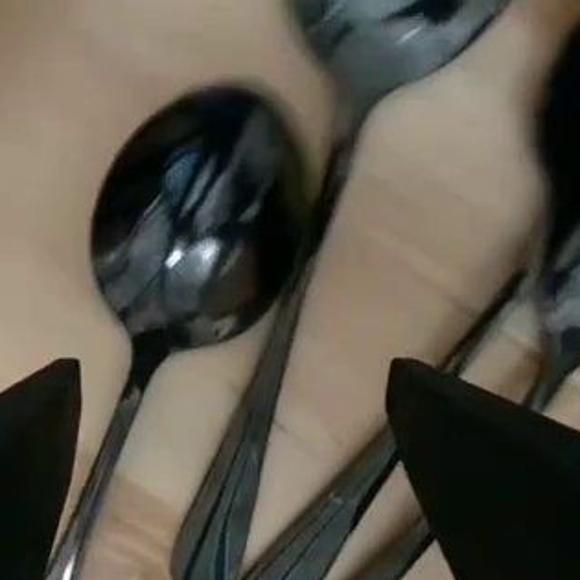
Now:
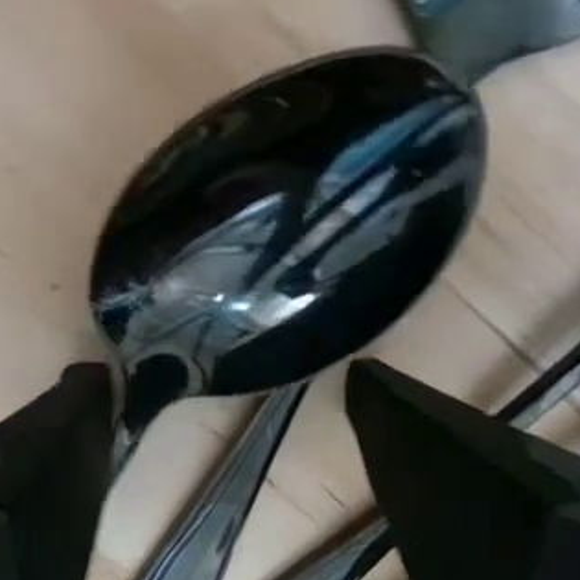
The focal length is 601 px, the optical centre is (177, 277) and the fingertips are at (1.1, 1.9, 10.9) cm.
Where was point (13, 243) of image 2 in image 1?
[63, 245]
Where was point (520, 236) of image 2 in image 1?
[448, 221]
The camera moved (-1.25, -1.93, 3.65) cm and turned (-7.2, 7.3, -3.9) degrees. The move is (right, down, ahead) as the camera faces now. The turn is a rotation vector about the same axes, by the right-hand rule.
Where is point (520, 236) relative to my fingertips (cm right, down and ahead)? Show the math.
Same point in image 1: (448, 221)
Lens distortion: small
Corrected for the turn = (448, 221) rotated by (7.2, -7.3, 3.9) degrees = (370, 164)
Shift in x = 370 - 520 = -150 px
Pixels from centre = 370 - 177 = 193 px
Depth = (focal length * move right - pixels from centre * move ahead) / shift = (601 * (-1.25) - 193 * 3.65) / (-150) = (-751.25 - 704.45) / (-150) = -1455.7 / (-150) = 9.7 cm
Right of the camera = (x - centre x) * depth / focal length = (520 - 177) * 9.7 / 601 = 5.5 cm
Down from the camera = (y - centre y) * depth / focal length = (236 - 277) * 9.7 / 601 = -0.7 cm
From the fingertips = (right, down, depth) - fingertips = (5.5, -0.7, 9.7) - (1.1, 1.9, 10.9) = (4.4, -2.6, -1.2) cm
Between the fingers? no
